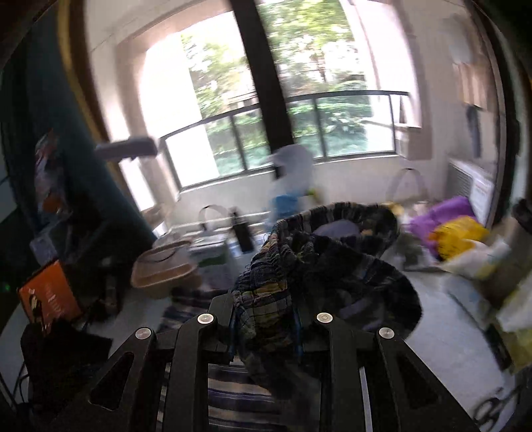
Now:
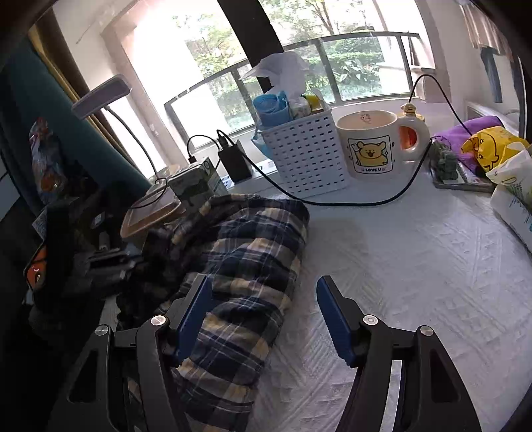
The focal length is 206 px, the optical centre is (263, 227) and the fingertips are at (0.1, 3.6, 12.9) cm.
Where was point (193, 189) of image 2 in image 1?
[212, 261]
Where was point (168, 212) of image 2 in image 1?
[183, 273]
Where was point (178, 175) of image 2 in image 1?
[200, 247]
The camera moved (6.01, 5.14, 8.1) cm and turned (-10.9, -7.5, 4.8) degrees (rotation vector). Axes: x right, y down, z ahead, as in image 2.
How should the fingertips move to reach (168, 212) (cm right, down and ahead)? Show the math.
Match in image 1: (183, 273)
Lens distortion: small
With the camera's turn undone = (183, 273) rotated by (10.9, 7.5, -4.8) degrees = (217, 237)
Shift in x = 217 - 168 = 49 px
Pixels from centre = 217 - 263 = -46 px
Depth = (focal length * move right - pixels from centre * move ahead) / shift = (206 * 6.01 - (-46) * 8.1) / 49 = (1238.06 - (-372.6)) / 49 = 1610.66 / 49 = 32.9 cm
Right of the camera: about -16.6 cm
Down from the camera: about -2.5 cm
From the fingertips = (right, down, depth) - fingertips = (-16.6, -2.5, 32.9) - (0.1, 3.6, 12.9) = (-16.7, -6.1, 20.0) cm
Between the fingers? no
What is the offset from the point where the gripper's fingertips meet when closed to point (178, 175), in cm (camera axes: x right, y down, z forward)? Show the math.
Match in image 1: (200, 247)
Lens distortion: too large to triangulate
Estimated depth: about 27.1 cm
Right of the camera: about -12.3 cm
Down from the camera: about -7.5 cm
From the fingertips = (right, down, depth) - fingertips = (-12.3, -7.5, 27.1) - (0.1, 3.6, 12.9) = (-12.4, -11.1, 14.2) cm
Between the fingers? no
